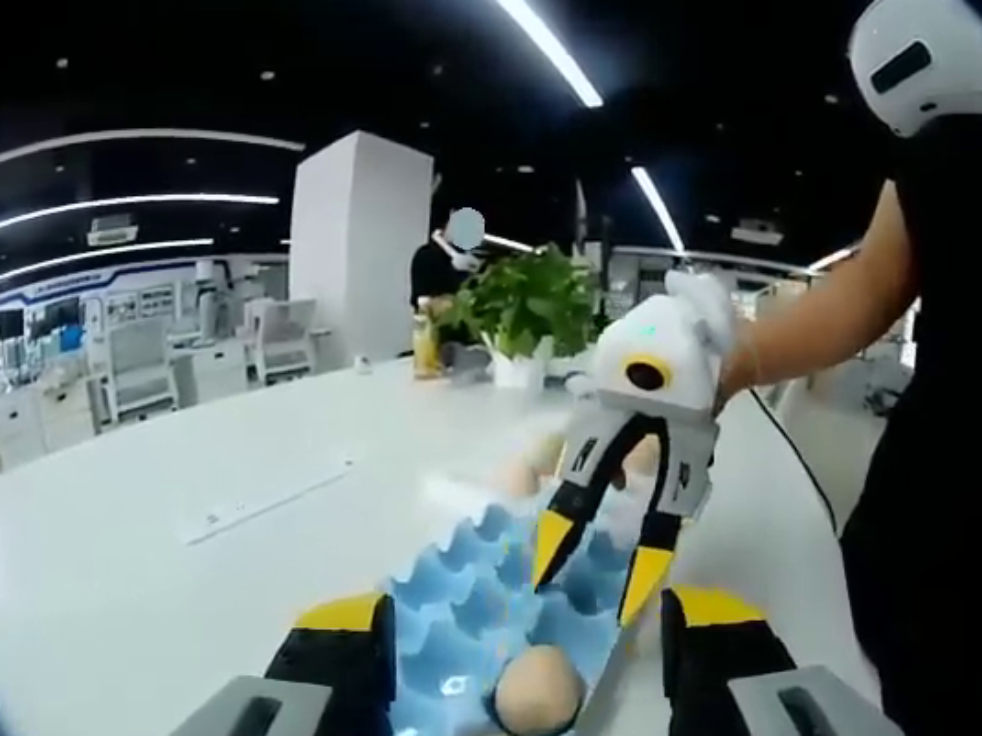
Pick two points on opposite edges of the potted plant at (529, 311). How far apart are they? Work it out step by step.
Real size ≈ 27.3 cm
Edge pixels: (490, 264), (565, 355)
Size in the image = √((565 - 490)² + (355 - 264)²) = 118 px
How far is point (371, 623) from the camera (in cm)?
8.0
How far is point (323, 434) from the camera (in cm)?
57.8
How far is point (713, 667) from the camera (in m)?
0.063
